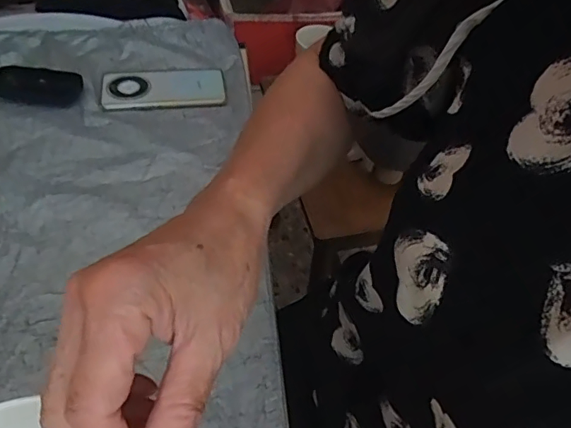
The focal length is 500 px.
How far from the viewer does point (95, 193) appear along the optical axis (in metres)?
0.55

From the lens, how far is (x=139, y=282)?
19.6cm

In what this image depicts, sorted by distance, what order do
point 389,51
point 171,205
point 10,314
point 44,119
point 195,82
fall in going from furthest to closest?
point 195,82, point 44,119, point 171,205, point 10,314, point 389,51

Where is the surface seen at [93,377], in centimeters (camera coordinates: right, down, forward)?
(-7.1, 6.1, 18.6)

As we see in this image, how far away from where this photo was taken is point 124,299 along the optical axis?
192 mm

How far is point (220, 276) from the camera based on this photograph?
0.22m

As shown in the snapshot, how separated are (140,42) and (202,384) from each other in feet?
2.13

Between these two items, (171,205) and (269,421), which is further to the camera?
(171,205)

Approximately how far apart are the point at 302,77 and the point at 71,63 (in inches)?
17.27

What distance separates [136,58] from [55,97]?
132 millimetres

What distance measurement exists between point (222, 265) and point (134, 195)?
358 millimetres

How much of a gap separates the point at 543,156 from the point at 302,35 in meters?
0.74

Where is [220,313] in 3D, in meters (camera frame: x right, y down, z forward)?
(-0.028, 0.043, 0.219)

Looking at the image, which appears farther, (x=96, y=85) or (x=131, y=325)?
(x=96, y=85)

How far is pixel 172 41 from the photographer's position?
75.9 centimetres

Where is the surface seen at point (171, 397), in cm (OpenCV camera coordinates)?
(-4.7, 7.6, 20.8)

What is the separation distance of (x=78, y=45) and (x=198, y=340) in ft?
2.12

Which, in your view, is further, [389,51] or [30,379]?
[30,379]

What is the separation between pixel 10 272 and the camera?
0.48m

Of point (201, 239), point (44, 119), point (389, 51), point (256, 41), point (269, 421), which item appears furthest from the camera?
point (256, 41)

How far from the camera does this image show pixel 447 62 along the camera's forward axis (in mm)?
290

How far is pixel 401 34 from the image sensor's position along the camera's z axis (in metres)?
0.30

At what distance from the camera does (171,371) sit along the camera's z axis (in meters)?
0.21
